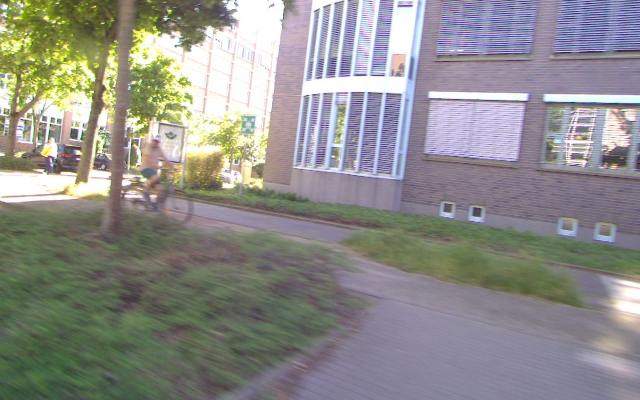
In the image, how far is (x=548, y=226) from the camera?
50.0 feet

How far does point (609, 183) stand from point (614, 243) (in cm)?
178

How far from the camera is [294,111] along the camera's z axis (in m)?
19.5

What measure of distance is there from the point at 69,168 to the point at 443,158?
57.7 feet

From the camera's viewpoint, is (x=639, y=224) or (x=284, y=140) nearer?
(x=639, y=224)

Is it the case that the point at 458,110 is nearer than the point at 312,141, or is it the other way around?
the point at 458,110

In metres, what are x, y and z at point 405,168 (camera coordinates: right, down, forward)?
(3.24, -1.16, 17.34)

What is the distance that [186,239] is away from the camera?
4.96 metres

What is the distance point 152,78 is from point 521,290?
24.7 meters

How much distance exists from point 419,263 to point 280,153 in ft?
42.5

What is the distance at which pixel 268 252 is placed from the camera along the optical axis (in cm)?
459

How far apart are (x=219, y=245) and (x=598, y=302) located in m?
5.76

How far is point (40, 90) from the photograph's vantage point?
20198 millimetres

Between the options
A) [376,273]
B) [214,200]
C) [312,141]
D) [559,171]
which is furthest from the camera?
[312,141]

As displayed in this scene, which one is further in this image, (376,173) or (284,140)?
(284,140)

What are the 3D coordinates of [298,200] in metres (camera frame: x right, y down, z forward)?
(-0.73, 0.01, 15.10)

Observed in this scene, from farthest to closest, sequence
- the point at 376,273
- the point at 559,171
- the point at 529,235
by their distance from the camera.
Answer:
the point at 559,171 → the point at 529,235 → the point at 376,273

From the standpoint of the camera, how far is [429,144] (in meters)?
16.8

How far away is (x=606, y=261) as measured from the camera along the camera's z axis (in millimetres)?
10124

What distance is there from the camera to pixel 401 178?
1731 centimetres

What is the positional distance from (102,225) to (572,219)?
14.3m

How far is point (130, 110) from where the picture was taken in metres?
5.22

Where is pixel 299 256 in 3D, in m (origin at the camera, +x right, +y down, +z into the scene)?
(-0.24, 0.60, 4.98)
